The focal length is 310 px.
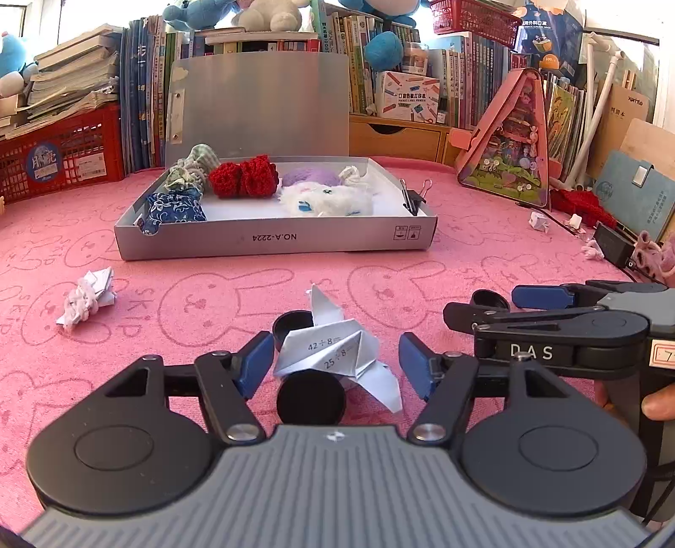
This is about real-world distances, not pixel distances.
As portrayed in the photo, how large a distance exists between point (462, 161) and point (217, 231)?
0.450 meters

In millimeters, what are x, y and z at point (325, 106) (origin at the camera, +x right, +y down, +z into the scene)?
(-20, -268, 486)

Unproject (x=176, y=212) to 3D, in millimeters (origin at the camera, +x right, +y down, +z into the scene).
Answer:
(-148, -48, 261)

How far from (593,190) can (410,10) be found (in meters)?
0.560

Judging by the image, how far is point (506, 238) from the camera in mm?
349

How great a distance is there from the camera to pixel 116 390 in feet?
0.224

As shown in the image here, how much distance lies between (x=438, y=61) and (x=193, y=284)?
59.9 centimetres

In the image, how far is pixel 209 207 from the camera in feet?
1.121

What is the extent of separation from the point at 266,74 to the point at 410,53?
0.276 m

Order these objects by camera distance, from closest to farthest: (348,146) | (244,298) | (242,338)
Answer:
(242,338) → (244,298) → (348,146)

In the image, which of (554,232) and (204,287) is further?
(554,232)

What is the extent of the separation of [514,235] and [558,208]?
0.241 metres

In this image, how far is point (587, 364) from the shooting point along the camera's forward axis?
3.69 inches

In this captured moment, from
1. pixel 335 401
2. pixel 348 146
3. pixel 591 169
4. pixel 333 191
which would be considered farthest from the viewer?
pixel 591 169

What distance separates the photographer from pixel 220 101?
17.70 inches

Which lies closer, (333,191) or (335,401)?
(335,401)

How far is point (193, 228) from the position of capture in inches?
9.32

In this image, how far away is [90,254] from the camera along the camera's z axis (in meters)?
0.243

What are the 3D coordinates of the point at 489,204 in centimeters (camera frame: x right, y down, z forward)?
(24.0, -9.7, 45.3)

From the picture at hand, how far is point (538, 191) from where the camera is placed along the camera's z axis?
0.474 metres

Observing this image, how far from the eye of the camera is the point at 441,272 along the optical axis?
27.0 cm

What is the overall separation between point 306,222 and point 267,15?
0.480 metres

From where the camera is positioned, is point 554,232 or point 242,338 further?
point 554,232
